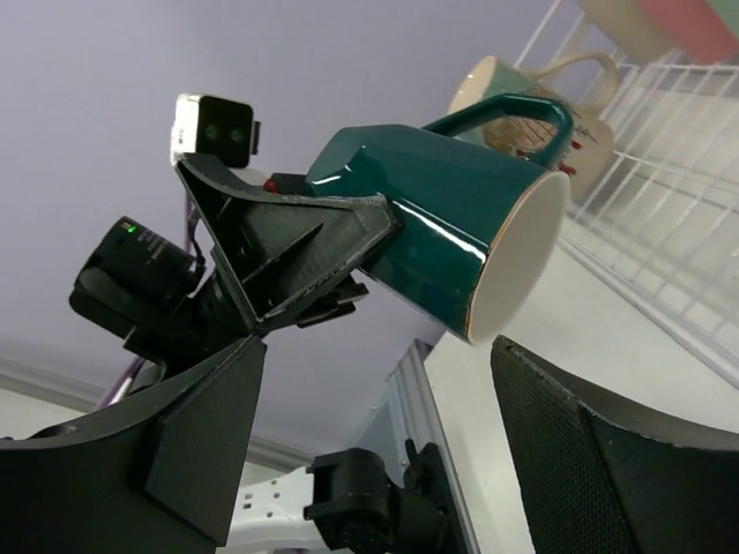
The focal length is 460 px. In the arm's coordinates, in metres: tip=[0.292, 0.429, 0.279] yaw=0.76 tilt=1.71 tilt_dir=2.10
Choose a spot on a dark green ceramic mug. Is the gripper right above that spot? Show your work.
Dark green ceramic mug: at (480, 210)
Going straight down, the gripper lands: right of the picture
Gap right in the picture ≈ 0.044 m, ignoring height (the point only appears left of the landing spot because of the viewpoint)
Gap up in the picture ≈ 0.038 m
Picture right, in the arm's axes = (cos(yaw), sin(yaw)) = (cos(0.76), sin(0.76)) = (0.725, 0.689)
Picture up, in the arm's axes = (-sin(yaw), cos(yaw)) = (-0.689, 0.725)
Move = gap right × picture right + gap up × picture up = 0.044 × (0.725, 0.689) + 0.038 × (-0.689, 0.725) = (0.006, 0.058) m
Target = tip + move = (0.292, 0.429) + (0.006, 0.058) = (0.298, 0.487) m
Length of the move = √(0.006² + 0.058²) = 0.058 m
Lined up (within 0.02 m)? 0.058 ≥ 0.02, so no
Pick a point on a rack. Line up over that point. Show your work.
Rack: at (655, 227)
Going straight down, the gripper lands: right of the picture
Gap right in the picture ≈ 0.051 m, ignoring height (the point only appears left of the landing spot because of the viewpoint)
Gap up in the picture ≈ 0.243 m
Picture right, in the arm's axes = (cos(yaw), sin(yaw)) = (cos(0.76), sin(0.76)) = (0.725, 0.689)
Picture up, in the arm's axes = (-sin(yaw), cos(yaw)) = (-0.689, 0.725)
Move = gap right × picture right + gap up × picture up = 0.051 × (0.725, 0.689) + 0.243 × (-0.689, 0.725) = (-0.130, 0.211) m
Target = tip + move = (0.292, 0.429) + (-0.130, 0.211) = (0.162, 0.640) m
Length of the move = √((-0.130)² + 0.211²) = 0.248 m
Lined up before the move (within 0.02 m)? 0.248 ≥ 0.02, so no
